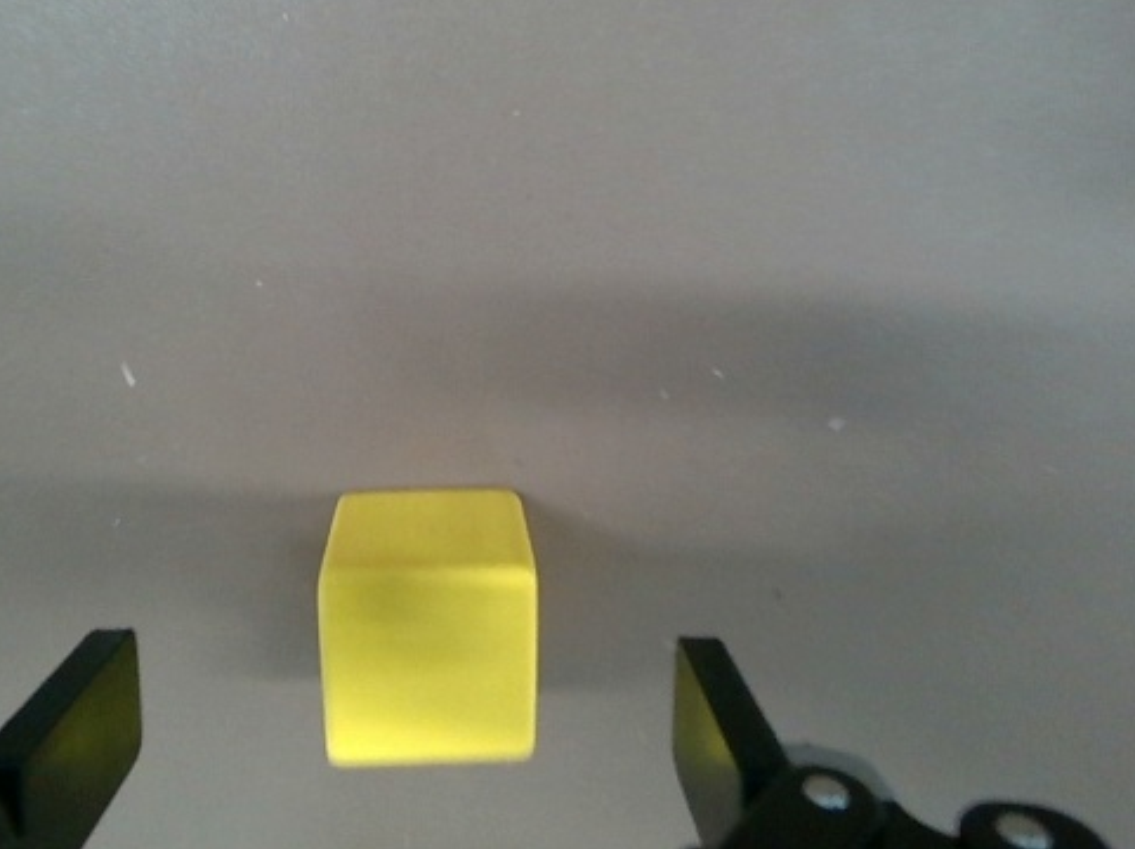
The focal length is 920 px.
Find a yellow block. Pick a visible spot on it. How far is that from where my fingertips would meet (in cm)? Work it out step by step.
Where the fingertips would meet: at (415, 659), depth ~ 16.4 cm
Yellow block: at (430, 576), depth ~ 20.7 cm
Ahead = object depth - fingertip depth = 20.7 - 16.4 = 4.3 cm
Right of the fingertips ~ 0.1 cm
Down from the fingertips ~ -0.3 cm
Straight-line distance = sqrt(ahead**2 + right**2 + down**2) = sqrt(4.3**2 + 0.1**2 + (-0.3)**2) = 4.3 cm
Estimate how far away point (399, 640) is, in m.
0.210
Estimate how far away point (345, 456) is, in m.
0.248
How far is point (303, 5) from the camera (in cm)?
22.2
